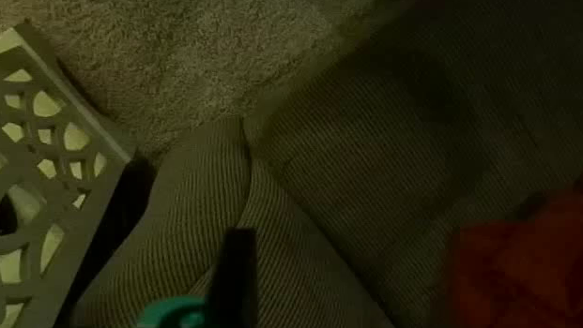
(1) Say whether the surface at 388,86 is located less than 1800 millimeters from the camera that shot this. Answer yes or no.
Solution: yes
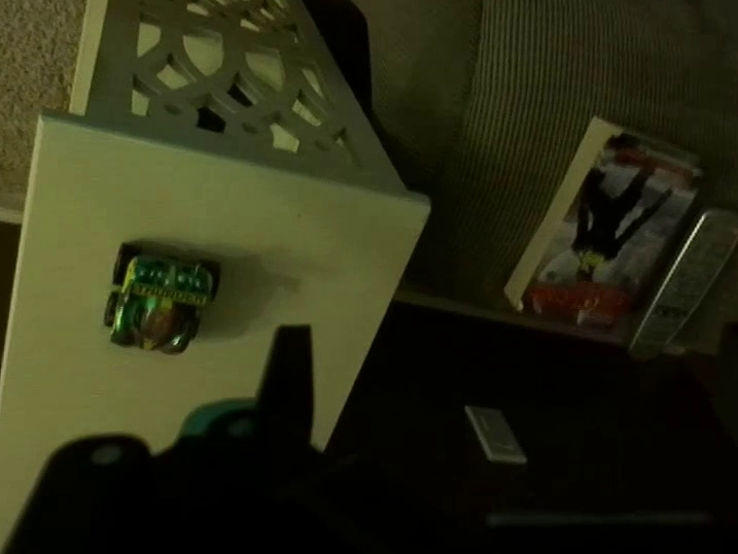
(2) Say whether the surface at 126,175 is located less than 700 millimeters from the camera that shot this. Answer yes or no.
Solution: yes
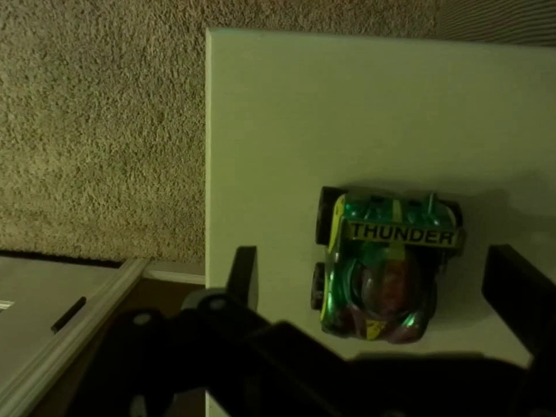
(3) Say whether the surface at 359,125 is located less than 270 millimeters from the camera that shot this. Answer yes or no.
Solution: yes
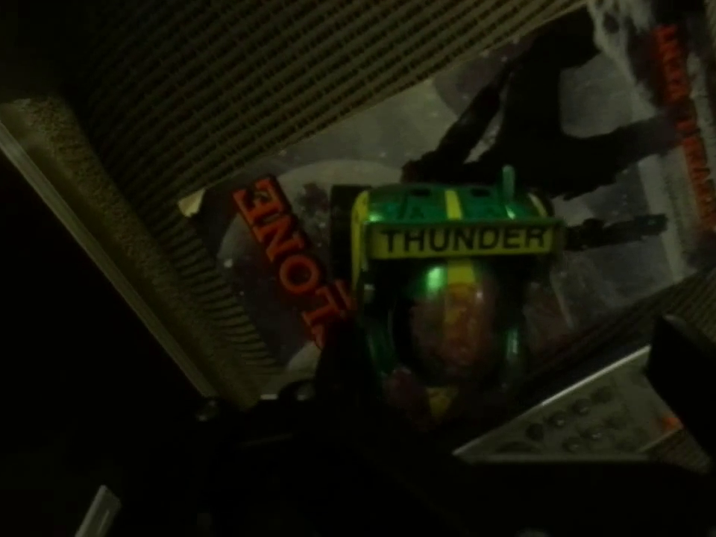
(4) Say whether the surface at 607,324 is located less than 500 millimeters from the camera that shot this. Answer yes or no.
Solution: yes
